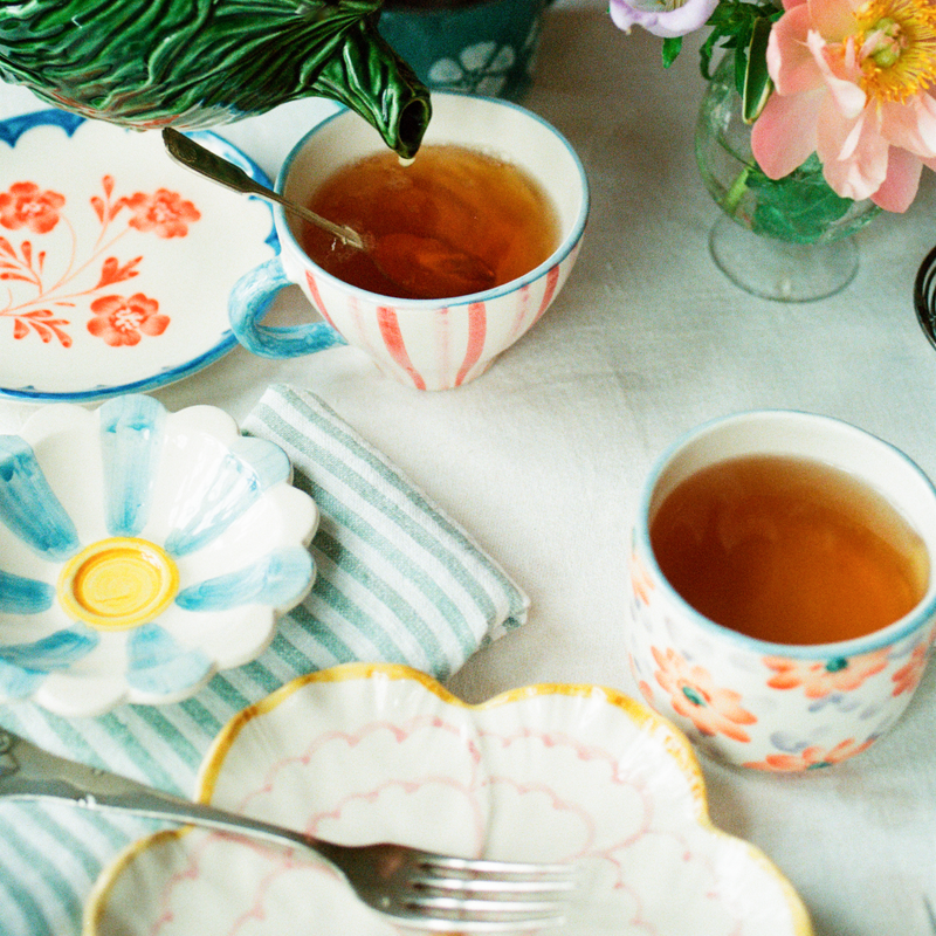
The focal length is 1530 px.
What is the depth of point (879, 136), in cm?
45.3
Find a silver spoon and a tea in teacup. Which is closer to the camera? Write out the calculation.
Silver spoon: pixel (380, 248), depth ~ 51.6 cm
Tea in teacup: pixel (789, 551), depth ~ 44.0 cm
Compare the depths: 44.0 < 51.6
Closer: tea in teacup
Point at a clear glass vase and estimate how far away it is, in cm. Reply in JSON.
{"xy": [770, 211], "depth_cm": 52.5}
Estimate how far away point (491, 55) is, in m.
0.56
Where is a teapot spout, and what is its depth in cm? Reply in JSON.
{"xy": [378, 87], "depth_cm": 45.3}
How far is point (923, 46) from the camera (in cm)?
44.4
